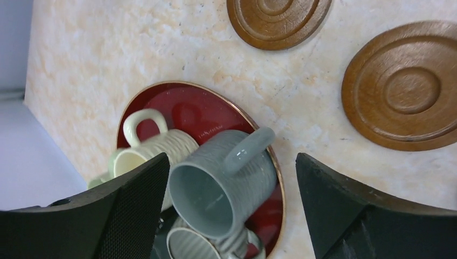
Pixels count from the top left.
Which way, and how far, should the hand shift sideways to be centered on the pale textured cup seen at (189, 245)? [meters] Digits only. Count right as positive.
-0.060
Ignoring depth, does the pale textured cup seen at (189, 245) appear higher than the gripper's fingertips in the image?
no
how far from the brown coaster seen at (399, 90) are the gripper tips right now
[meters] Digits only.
0.166
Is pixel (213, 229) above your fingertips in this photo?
no
